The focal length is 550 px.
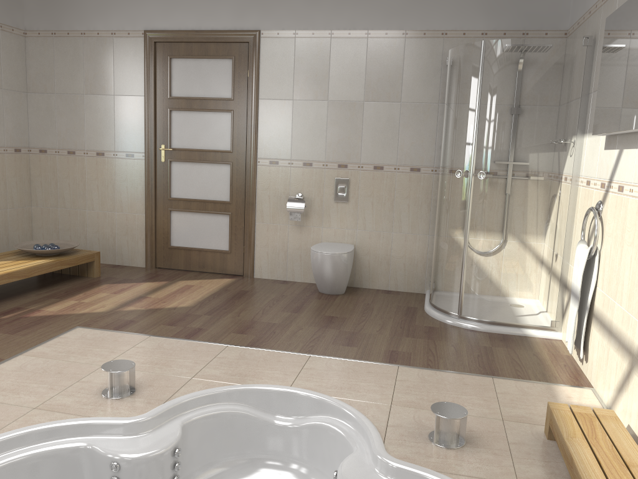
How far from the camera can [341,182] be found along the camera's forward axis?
15.4 feet

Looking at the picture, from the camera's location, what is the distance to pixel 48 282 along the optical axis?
452cm

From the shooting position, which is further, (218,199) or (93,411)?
(218,199)

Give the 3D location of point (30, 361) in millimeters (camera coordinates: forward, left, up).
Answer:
(2896, 1514, -639)

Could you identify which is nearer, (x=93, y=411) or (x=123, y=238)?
(x=93, y=411)

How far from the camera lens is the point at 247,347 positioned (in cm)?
324

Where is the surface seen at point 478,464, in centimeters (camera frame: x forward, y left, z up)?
(211, -61, -86)

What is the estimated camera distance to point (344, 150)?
4.65 m

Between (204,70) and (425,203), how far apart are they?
7.35ft

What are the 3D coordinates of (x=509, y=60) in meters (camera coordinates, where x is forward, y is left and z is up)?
(3.48, -1.20, 1.13)

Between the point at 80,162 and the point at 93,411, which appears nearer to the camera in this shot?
the point at 93,411

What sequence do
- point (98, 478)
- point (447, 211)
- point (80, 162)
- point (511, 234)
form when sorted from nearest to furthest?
point (98, 478) → point (511, 234) → point (447, 211) → point (80, 162)

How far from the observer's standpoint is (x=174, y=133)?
4981mm

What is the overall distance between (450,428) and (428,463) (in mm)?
190

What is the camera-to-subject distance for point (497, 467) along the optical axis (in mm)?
2095

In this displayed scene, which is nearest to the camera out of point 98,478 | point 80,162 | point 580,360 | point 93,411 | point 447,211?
point 98,478

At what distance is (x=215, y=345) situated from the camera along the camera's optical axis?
128 inches

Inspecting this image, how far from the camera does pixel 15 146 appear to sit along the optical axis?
510cm

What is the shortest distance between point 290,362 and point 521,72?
89.8 inches

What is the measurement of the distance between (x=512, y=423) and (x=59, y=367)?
2.23m

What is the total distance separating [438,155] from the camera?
4493 mm

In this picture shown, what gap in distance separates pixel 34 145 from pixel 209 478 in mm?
4027

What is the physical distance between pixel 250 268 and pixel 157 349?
6.17 ft
